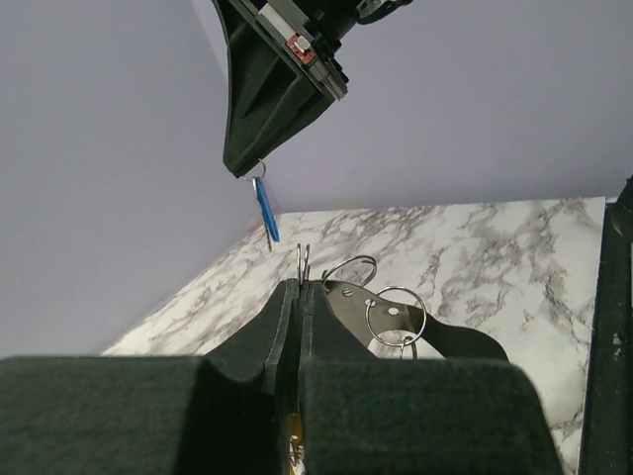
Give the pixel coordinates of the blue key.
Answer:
[265, 207]

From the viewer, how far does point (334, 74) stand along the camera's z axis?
25.0cm

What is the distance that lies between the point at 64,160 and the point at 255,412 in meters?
0.750

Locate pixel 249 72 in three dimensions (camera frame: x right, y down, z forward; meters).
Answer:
(-0.047, -0.113, 0.256)

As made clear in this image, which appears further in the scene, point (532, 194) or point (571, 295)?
point (532, 194)

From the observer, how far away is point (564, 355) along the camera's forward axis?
1.234 feet

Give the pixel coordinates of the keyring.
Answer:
(302,261)

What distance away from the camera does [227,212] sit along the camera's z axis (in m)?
0.923

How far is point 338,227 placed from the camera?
32.31 inches

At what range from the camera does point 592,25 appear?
20.31 inches

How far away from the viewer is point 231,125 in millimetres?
263

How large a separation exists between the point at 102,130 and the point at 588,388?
0.800 metres

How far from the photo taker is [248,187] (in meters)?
0.971

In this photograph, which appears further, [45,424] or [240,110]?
[240,110]

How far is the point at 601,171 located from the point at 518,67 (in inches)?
8.19

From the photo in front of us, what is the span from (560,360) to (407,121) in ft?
1.641

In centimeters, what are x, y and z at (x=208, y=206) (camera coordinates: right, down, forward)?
(-25.3, -8.2, 88.0)

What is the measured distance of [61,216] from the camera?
0.650 meters
